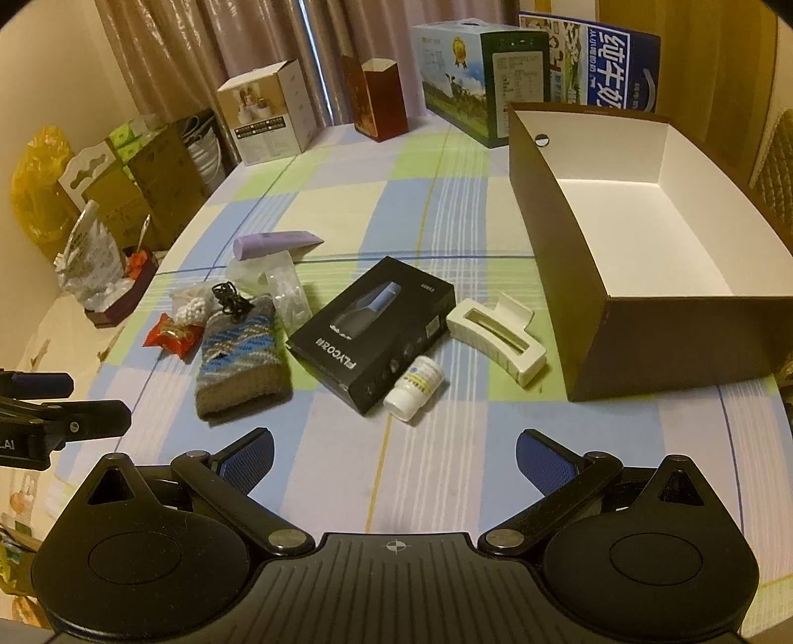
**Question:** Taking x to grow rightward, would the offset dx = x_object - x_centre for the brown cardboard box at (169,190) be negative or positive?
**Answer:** negative

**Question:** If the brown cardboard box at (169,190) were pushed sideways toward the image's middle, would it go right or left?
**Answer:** right

